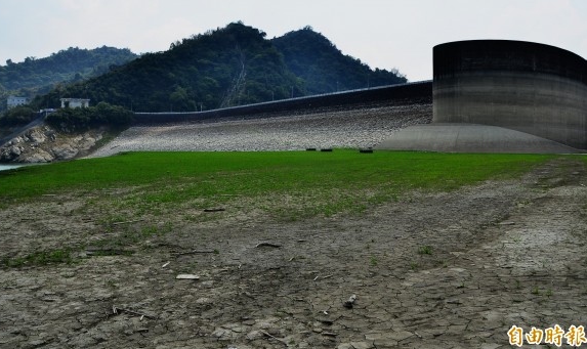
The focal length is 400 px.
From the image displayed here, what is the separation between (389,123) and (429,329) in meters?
54.3

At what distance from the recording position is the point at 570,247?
5664 mm

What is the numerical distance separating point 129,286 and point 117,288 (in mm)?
128

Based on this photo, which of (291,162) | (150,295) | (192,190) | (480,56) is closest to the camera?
(150,295)

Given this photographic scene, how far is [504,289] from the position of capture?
4.13 m

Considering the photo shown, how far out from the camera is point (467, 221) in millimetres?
7900

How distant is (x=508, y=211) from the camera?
8808 mm

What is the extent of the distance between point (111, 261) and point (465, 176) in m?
15.1

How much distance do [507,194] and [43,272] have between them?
36.9 feet

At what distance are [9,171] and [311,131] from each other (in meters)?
45.4

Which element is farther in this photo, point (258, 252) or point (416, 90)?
point (416, 90)

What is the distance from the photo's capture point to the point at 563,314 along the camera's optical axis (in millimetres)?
3441

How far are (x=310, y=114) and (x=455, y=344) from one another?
65.6 m

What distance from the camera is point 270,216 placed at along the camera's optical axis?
346 inches

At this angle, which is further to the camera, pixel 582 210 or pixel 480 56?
pixel 480 56

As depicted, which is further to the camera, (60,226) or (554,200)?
(554,200)

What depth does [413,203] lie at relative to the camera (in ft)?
34.0

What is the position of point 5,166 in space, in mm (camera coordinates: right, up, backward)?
(-47299, 1345, -65377)

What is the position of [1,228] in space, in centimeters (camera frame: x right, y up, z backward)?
(-572, -106, -780)

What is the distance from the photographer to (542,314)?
11.3 feet

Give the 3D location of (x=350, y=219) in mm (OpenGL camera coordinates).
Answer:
(1194, -939, -8317)

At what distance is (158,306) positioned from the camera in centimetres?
394

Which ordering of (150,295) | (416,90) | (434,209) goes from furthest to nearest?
(416,90) → (434,209) → (150,295)
